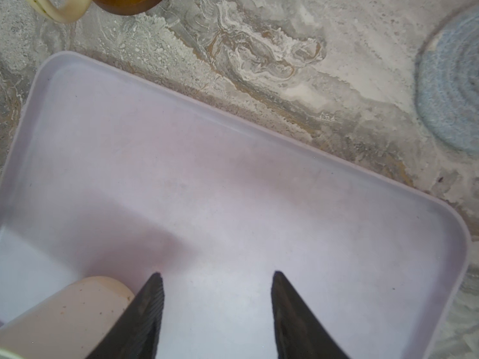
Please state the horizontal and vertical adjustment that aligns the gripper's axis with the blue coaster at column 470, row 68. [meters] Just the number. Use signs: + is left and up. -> -0.190, 0.074
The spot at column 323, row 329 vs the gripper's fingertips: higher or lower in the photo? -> lower
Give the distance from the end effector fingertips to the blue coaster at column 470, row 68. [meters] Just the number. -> 0.233
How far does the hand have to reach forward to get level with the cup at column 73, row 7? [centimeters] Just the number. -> 13.6
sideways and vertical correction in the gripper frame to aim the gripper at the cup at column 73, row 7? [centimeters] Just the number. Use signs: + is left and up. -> 11.1, 11.2
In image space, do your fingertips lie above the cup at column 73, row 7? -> no
